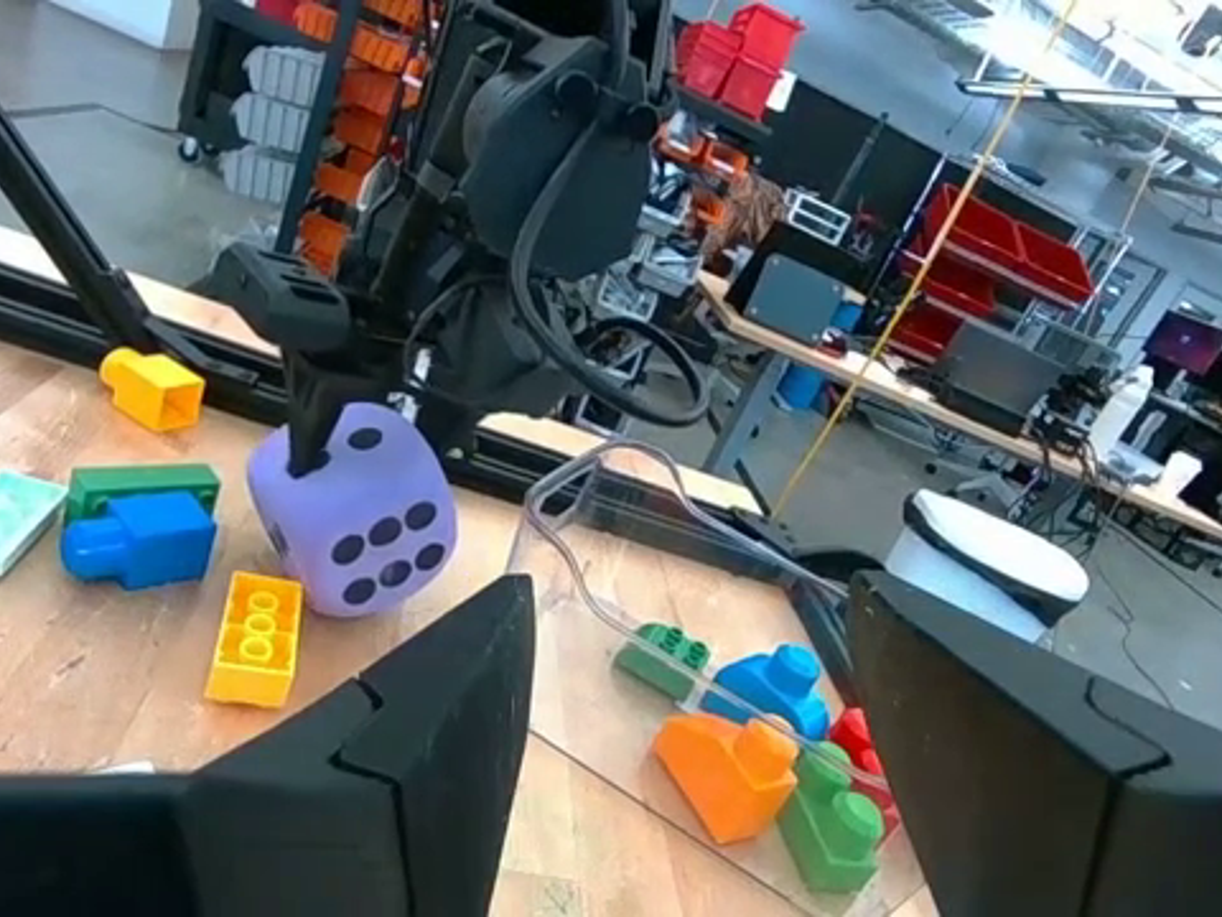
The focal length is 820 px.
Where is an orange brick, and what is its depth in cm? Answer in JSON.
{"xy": [726, 760], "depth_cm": 38.7}
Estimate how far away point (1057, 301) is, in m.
4.839
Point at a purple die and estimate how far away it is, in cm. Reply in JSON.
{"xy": [360, 520], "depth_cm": 38.7}
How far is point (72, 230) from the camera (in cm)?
49.4
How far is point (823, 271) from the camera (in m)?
2.220
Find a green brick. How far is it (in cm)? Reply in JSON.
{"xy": [105, 482], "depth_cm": 38.6}
